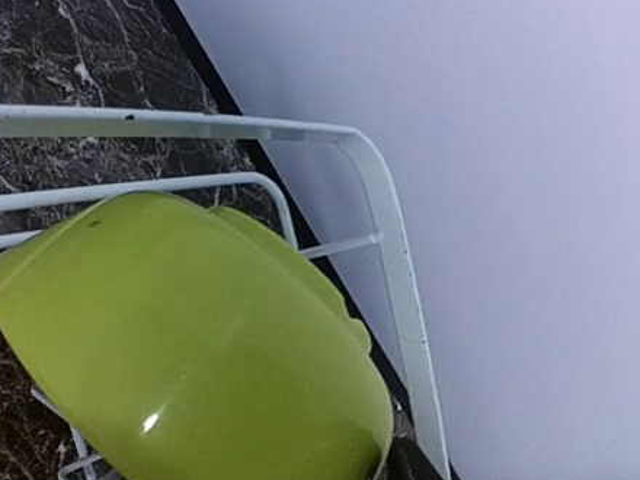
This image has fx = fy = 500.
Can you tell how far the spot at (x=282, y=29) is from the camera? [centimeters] 26.0cm
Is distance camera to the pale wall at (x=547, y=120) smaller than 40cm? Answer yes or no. Yes
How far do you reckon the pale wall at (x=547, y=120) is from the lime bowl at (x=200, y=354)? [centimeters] 22.6cm
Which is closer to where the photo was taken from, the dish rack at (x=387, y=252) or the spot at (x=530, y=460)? The dish rack at (x=387, y=252)
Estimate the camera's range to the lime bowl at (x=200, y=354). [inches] 2.7in
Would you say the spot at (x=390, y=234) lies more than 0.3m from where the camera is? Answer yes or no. No
